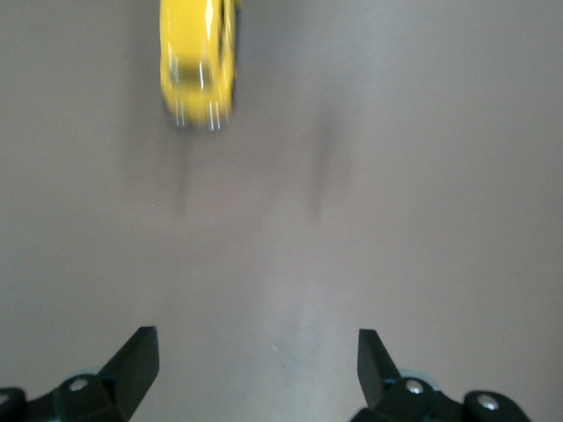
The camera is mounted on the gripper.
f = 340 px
Between pixel (170, 184) and pixel (135, 402), the one that lies farther from the camera is pixel (170, 184).
Pixel (12, 178) has a depth from the camera of 0.230 m.
Measured from the camera, the closer of pixel (523, 275) and pixel (436, 396) is pixel (436, 396).
Seen from the camera, pixel (171, 209) lies at a depth of 0.234 m.
